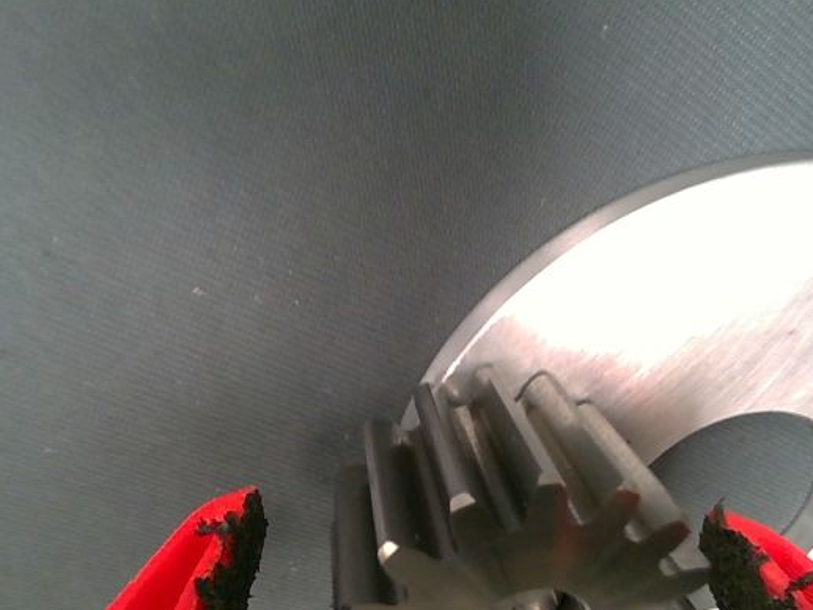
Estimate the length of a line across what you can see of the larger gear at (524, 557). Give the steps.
Real size ≈ 5.1 cm
Opposite edges: (335, 557), (700, 557)
Size in pixels = 700 - 335 = 365 px
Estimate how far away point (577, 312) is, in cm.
9.7
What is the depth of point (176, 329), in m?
0.10
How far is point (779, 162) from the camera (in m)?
0.09
